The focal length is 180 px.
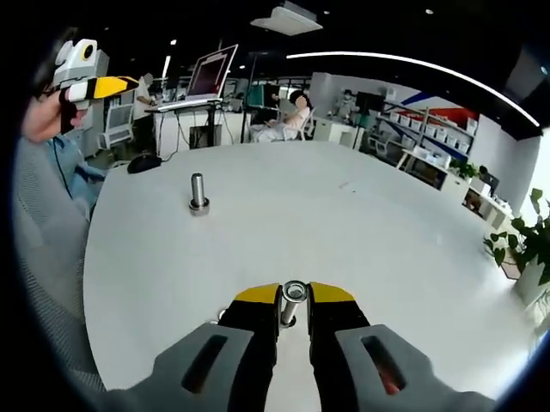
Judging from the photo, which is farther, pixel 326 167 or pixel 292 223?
pixel 326 167

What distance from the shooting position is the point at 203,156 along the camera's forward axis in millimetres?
494

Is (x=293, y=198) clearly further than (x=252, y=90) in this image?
No

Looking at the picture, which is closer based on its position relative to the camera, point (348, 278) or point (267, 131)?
point (348, 278)

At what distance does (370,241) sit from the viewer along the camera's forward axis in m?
0.275

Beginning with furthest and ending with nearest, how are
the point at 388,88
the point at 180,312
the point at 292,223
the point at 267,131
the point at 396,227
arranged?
the point at 388,88
the point at 267,131
the point at 396,227
the point at 292,223
the point at 180,312

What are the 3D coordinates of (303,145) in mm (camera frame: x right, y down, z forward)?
(71, -267, 812)

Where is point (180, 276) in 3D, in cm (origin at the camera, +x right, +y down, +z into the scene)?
(-12.1, 8.2, 16.4)

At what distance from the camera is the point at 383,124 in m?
4.239

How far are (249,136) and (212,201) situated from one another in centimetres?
197.0

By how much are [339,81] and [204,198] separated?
6375mm

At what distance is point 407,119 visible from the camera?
362.2 centimetres

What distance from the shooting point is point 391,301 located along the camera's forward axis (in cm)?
17.4

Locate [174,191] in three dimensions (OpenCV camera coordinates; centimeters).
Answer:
(-22.5, -2.2, 30.7)

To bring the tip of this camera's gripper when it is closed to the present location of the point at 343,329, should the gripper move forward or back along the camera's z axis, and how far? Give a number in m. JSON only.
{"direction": "back", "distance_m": 0.071}

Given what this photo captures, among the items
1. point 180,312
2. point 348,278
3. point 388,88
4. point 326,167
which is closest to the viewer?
point 180,312

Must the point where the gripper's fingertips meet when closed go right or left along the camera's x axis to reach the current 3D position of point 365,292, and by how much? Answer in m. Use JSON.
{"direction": "right", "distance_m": 0.082}

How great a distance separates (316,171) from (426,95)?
17.304 feet

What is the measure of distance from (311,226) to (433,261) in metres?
0.245

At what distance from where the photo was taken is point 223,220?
265mm

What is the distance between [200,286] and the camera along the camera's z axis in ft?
0.532

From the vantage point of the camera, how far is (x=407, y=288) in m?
0.191

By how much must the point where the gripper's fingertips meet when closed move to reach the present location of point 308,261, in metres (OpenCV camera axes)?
(0.015, 0.019, 0.095)

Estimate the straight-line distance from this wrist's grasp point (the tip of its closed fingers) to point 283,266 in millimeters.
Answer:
86

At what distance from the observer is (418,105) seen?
3.431 meters

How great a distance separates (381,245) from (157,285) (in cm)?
32.1

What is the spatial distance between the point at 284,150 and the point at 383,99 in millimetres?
3492
